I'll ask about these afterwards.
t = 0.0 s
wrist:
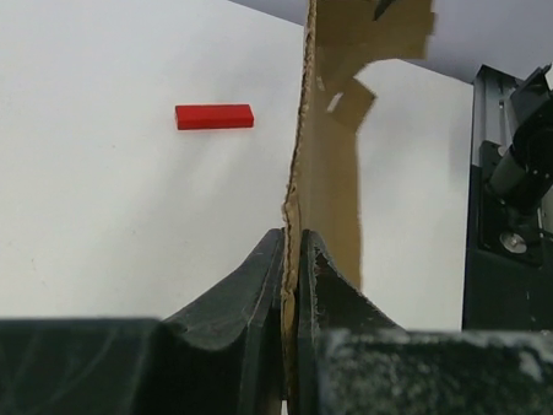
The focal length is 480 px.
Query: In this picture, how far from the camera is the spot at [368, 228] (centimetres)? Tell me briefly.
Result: It's about 49 cm away.
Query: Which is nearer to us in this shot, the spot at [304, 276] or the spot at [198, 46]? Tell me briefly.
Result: The spot at [304, 276] is the nearer one.
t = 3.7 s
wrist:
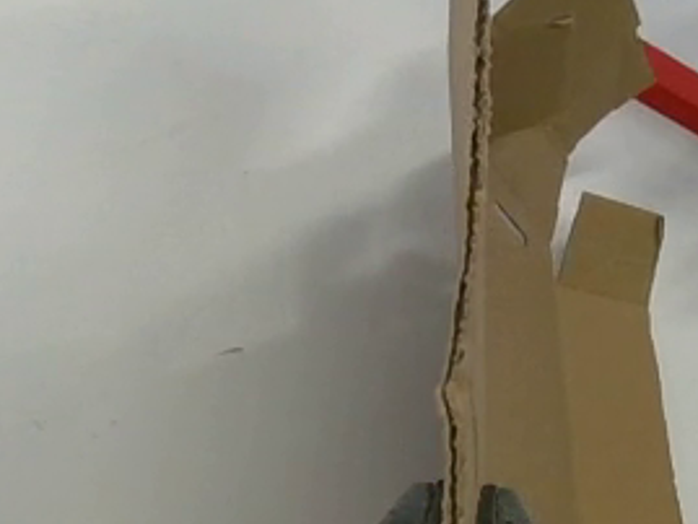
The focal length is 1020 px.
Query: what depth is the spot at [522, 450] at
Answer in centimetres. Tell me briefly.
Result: Somewhere near 34 cm.
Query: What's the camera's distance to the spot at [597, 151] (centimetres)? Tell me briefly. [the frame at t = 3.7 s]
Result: I'd estimate 47 cm.
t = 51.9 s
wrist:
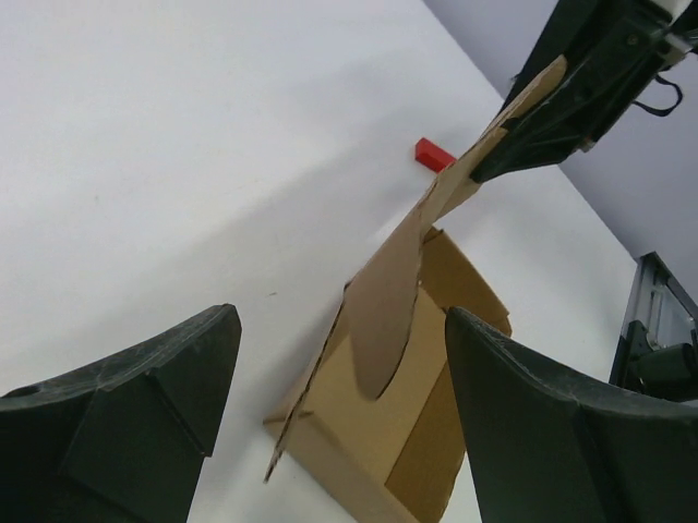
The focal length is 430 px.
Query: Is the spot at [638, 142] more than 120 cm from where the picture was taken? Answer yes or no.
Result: no
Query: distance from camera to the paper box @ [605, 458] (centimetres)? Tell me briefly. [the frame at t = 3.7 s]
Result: Approximately 37 cm.
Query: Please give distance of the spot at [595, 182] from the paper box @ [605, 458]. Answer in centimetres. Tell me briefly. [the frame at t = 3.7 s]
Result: 14 cm
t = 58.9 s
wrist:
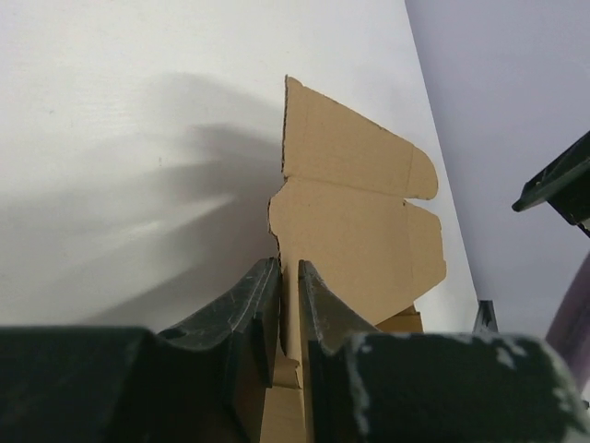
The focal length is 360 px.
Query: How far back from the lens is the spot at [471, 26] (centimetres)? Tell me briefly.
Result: It's 65 cm away.
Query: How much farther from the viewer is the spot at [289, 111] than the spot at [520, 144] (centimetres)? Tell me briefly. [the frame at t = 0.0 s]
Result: Around 12 cm deeper.
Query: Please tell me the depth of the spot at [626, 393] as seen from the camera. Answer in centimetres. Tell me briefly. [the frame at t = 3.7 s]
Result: The spot at [626, 393] sits about 39 cm away.
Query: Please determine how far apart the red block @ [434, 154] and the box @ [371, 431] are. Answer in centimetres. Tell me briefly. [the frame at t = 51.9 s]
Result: Estimated: 31 cm.
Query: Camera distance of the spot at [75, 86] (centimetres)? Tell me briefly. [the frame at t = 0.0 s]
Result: It's roughly 56 cm from the lens.
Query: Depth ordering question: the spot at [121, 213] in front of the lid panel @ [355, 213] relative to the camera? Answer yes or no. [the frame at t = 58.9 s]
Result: yes
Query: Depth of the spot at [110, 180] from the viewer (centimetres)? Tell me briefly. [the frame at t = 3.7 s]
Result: Depth: 36 cm.
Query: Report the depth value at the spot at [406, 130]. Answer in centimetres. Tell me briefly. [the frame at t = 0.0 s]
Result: About 61 cm.
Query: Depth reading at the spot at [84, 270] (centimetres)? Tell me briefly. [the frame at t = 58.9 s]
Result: I'd estimate 15 cm.
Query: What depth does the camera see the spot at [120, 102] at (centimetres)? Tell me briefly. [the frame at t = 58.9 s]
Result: I'd say 17 cm.
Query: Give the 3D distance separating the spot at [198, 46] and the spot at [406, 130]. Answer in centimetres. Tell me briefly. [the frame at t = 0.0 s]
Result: Around 31 cm, point to point.
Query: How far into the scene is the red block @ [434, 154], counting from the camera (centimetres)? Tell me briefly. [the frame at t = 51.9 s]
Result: It's about 48 cm away.
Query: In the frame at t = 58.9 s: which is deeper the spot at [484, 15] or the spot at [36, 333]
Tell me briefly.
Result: The spot at [484, 15] is farther.
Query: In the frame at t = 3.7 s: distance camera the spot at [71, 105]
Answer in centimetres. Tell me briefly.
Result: The spot at [71, 105] sits about 37 cm away.
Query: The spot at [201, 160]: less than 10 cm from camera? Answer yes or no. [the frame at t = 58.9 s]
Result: no
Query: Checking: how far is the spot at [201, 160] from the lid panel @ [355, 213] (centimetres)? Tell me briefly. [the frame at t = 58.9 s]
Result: That's roughly 10 cm.
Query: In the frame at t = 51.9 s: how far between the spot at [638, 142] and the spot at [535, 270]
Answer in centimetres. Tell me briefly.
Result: My estimate is 34 cm.
